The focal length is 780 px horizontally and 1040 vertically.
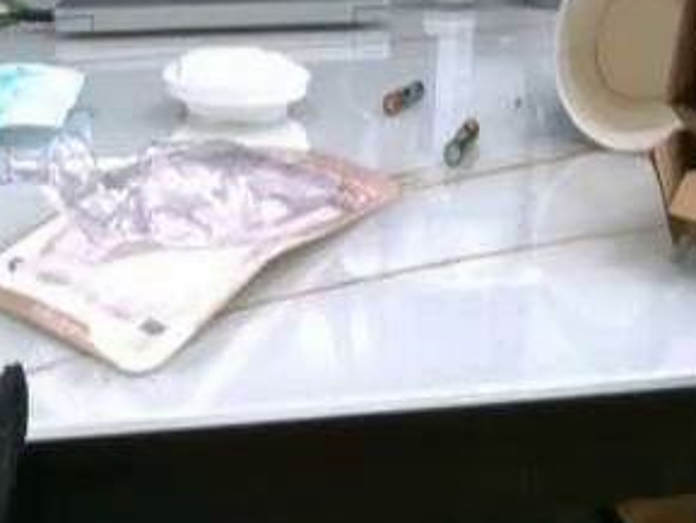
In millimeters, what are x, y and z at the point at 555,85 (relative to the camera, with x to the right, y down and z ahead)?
(145, -92, 578)

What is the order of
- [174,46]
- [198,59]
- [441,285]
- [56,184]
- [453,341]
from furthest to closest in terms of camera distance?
[174,46]
[198,59]
[56,184]
[441,285]
[453,341]

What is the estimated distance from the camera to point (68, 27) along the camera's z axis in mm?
683

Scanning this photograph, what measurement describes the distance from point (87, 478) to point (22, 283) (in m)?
0.09

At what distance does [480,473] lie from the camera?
0.26m

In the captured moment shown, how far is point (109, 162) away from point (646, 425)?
28.2 cm

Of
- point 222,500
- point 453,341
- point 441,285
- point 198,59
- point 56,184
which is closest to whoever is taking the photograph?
point 222,500

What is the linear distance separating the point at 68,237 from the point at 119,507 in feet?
0.40

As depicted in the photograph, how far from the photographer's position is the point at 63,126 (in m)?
0.47

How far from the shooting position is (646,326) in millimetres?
290

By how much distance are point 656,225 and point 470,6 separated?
0.51m

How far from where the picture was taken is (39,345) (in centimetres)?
26.1

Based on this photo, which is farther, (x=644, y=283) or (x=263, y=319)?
(x=644, y=283)

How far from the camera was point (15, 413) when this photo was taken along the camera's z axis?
10.9 centimetres

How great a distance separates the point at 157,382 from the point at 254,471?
3.9 cm

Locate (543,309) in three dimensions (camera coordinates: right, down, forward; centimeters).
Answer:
(7.3, 1.4, 29.9)

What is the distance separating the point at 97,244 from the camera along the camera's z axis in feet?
1.05

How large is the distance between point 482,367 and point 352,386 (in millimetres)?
45

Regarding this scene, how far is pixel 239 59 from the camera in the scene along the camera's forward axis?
520 millimetres

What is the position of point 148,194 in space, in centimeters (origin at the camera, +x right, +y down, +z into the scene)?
(-9.5, -2.4, 36.5)

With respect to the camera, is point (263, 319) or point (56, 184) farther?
point (56, 184)

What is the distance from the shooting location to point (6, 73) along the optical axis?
1.596 feet

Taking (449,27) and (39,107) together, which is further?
(449,27)
